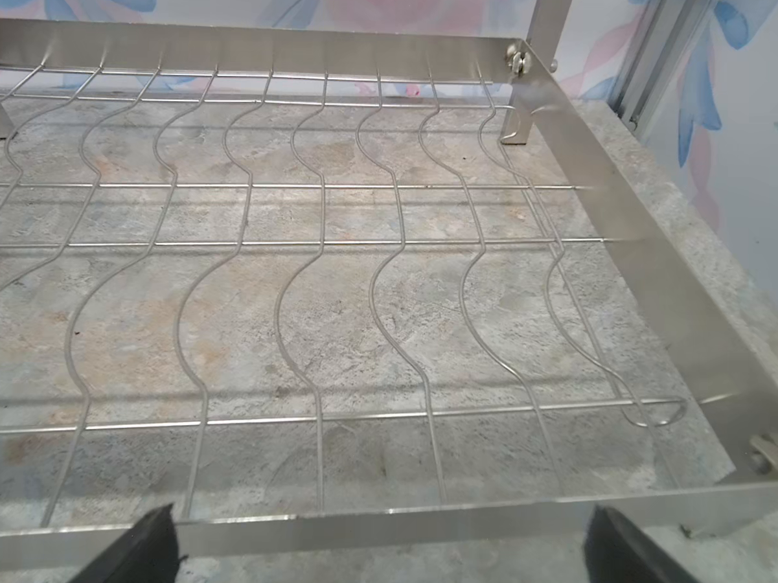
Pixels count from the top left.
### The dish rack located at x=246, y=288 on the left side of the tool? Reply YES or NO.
YES

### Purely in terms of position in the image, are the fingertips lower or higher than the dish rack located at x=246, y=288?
lower

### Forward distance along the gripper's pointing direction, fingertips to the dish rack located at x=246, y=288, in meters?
0.147

